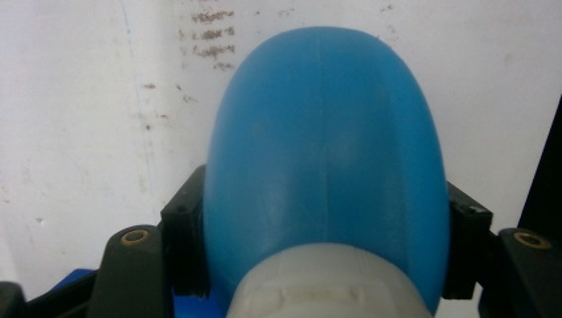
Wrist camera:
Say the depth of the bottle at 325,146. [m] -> 0.067 meters
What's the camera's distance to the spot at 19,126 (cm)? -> 23.5 centimeters
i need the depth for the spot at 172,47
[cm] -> 20.5 centimeters
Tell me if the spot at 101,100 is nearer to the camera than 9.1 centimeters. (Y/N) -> N
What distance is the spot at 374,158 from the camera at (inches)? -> 2.6 inches
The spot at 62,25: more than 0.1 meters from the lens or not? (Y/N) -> Y
